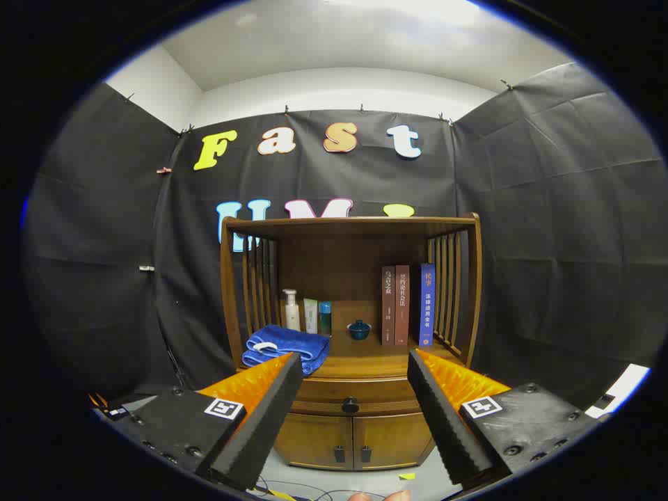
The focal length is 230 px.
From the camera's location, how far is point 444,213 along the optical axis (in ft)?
3.796

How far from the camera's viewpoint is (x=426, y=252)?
75.7 cm

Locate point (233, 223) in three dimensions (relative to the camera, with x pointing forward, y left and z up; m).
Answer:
(0.470, 0.224, 0.071)

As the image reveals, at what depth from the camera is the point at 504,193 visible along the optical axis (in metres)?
0.844

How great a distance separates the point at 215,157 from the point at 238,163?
20.7cm

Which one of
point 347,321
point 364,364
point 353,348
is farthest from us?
point 347,321

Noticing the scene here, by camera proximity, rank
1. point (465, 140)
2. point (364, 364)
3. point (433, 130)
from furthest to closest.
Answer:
point (433, 130) > point (465, 140) > point (364, 364)

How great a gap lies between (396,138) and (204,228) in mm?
1310

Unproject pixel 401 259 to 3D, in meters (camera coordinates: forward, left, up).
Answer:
(0.766, -0.235, -0.037)

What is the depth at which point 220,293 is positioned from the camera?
1130 millimetres

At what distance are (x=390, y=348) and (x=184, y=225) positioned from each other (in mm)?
1313

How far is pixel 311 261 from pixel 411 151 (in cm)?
102.1

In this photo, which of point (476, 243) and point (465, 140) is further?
point (465, 140)

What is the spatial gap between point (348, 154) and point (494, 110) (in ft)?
3.248

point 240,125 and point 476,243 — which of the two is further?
point 240,125

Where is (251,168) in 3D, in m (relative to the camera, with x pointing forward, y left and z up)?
(1.208, 0.495, 0.553)

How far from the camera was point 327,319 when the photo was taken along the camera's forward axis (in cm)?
67.6

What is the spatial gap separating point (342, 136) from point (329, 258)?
94.7 centimetres

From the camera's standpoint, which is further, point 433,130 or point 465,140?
point 433,130

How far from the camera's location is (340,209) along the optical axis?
1.146 meters

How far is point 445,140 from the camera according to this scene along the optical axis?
48.77 inches

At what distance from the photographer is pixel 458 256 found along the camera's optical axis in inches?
19.99

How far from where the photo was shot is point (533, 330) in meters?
0.593
